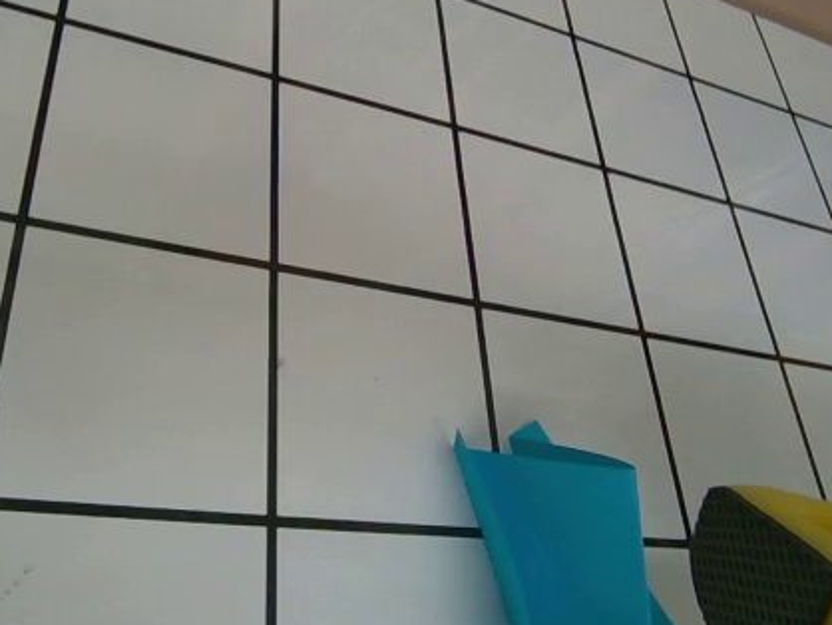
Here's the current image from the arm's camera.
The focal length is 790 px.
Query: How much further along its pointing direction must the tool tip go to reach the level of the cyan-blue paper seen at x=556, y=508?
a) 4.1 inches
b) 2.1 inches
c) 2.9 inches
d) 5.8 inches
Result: d) 5.8 inches
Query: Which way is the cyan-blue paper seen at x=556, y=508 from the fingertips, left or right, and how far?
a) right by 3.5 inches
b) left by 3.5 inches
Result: a) right by 3.5 inches
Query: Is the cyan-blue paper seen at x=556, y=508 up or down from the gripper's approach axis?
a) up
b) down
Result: b) down
